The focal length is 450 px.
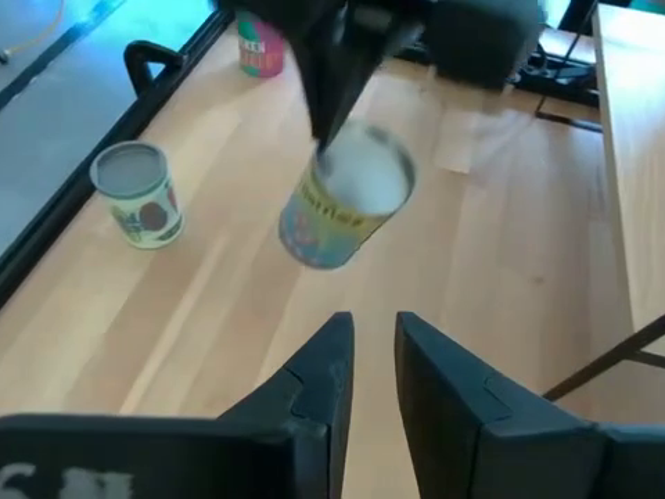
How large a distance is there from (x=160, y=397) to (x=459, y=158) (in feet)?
1.373

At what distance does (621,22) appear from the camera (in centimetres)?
46.5

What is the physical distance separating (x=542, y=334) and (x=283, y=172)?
320 millimetres

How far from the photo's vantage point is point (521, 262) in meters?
0.468

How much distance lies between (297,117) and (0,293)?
1.215 ft

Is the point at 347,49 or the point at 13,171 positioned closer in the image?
the point at 347,49

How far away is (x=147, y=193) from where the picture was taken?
388 millimetres

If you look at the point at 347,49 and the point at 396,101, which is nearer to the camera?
the point at 347,49

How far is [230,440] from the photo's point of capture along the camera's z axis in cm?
3.5

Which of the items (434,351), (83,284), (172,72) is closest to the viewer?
(434,351)

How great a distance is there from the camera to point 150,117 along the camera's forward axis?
54.7cm

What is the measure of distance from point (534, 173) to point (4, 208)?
1.673 meters

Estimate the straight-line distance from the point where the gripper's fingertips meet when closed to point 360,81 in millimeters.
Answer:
181

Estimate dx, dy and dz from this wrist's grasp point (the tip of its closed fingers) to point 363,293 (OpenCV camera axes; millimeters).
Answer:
(21, 22, 327)

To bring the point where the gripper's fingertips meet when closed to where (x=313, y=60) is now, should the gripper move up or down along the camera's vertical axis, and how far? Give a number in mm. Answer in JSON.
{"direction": "up", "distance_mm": 122}

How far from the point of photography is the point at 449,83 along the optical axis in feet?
2.068

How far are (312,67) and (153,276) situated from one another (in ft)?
0.909

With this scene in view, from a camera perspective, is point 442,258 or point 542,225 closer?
point 442,258

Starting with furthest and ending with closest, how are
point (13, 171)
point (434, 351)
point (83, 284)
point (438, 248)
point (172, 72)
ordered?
1. point (13, 171)
2. point (172, 72)
3. point (438, 248)
4. point (83, 284)
5. point (434, 351)

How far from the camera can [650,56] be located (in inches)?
17.06

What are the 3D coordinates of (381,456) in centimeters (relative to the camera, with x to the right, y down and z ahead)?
(3.9, 16.5, 35.5)

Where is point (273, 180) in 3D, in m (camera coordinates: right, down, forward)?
(-0.067, -0.077, 0.508)

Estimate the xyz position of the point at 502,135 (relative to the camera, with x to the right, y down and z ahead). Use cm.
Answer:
(21.8, -14.7, 57.8)

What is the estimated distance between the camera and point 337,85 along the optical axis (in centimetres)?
24.5

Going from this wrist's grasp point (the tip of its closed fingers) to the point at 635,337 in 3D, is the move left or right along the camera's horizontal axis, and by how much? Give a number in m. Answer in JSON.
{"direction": "right", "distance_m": 0.168}

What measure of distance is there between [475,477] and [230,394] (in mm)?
343

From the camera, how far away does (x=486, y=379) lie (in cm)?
7.1
